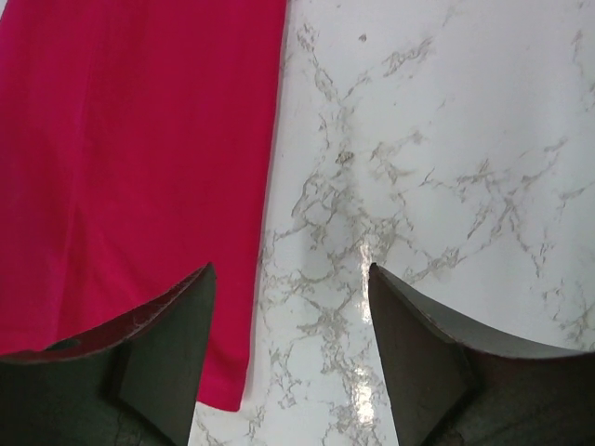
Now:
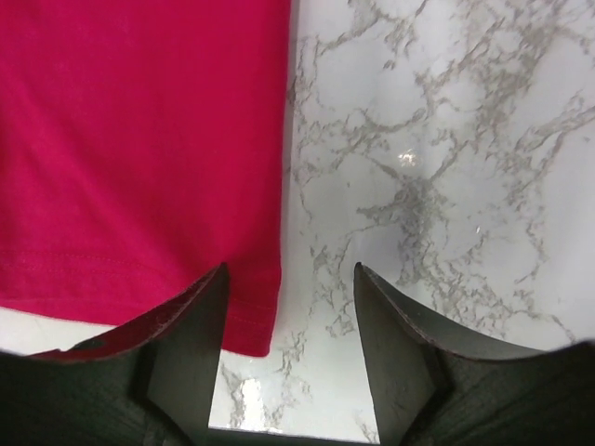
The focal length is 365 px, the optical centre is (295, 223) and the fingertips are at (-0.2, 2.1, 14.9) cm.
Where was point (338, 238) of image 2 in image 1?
[286, 343]
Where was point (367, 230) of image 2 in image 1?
[303, 339]
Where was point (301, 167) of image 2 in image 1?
[264, 301]
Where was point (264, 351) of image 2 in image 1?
[236, 408]
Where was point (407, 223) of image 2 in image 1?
[326, 335]
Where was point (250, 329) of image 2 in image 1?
[226, 391]
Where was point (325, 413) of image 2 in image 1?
out of view
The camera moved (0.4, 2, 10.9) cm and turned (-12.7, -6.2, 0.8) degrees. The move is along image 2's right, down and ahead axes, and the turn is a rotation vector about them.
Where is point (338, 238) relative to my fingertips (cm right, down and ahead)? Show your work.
In image 1: (286, 343)
Lens distortion: small, but the parallax is too slight for a reliable depth
Depth ≈ 15.0 cm
Right of the camera = (x - centre x) × depth / focal length = (338 - 295) × 15.0 / 365 = 1.8 cm
Down from the camera = (y - centre y) × depth / focal length = (238 - 223) × 15.0 / 365 = 0.6 cm
From the fingertips = (right, down, depth) - fingertips = (1.8, 0.6, 15.0) - (-0.2, 2.1, 14.9) = (2.0, -1.5, 0.1) cm
Would the fingertips close on that exact spot? maybe
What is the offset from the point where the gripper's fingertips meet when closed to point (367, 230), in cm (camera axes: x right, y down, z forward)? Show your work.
In image 1: (303, 339)
Lens distortion: small
With the camera's turn undone = (303, 339) rotated by (12.7, 6.2, -0.8) degrees = (343, 255)
Shift in y = 255 - 230 = 25 px
Pixels from centre = 255 - 223 = 32 px
Depth = (focal length × move down - pixels from centre × move ahead) / shift = (365 × 2 - 32 × 10.9) / 25 = (730 - 348.8) / 25 = 381.2 / 25 = 15.2 cm
Right of the camera = (x - centre x) × depth / focal length = (367 - 295) × 15.2 / 365 = 3.0 cm
Down from the camera = (y - centre y) × depth / focal length = (230 - 223) × 15.2 / 365 = 0.3 cm
From the fingertips = (right, down, depth) - fingertips = (3.0, 0.3, 15.2) - (-0.2, 2.1, 14.9) = (3.2, -1.8, 0.3) cm
Would the fingertips close on that exact spot? no
